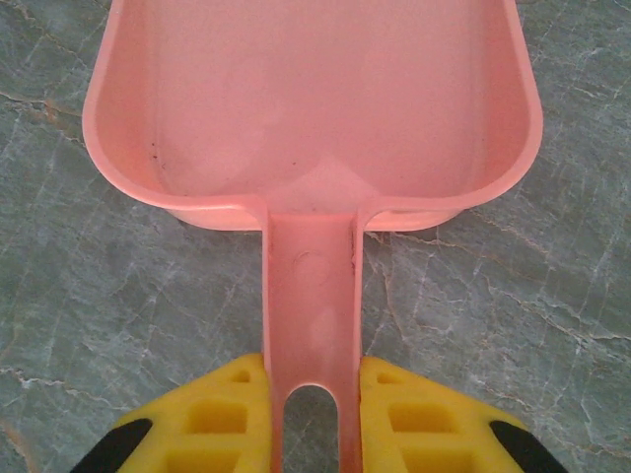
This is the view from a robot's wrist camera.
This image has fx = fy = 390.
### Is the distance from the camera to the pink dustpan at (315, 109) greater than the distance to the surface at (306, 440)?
Yes

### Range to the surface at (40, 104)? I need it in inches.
5.8 in

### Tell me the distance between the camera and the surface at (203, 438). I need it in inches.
2.4 in

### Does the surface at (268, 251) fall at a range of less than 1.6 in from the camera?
No

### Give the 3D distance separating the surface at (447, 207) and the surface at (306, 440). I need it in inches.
3.3 in

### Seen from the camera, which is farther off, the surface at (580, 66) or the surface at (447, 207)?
The surface at (580, 66)

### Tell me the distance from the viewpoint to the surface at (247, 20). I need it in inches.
6.0 in

